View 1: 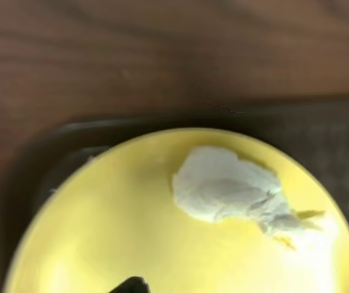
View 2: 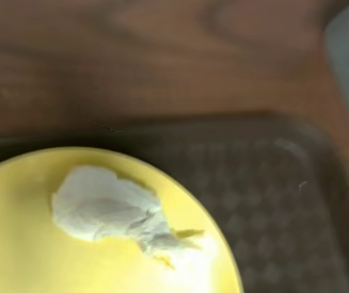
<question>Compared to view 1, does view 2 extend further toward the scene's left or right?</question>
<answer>Right.</answer>
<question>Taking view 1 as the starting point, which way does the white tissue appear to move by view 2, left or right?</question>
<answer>Left.</answer>
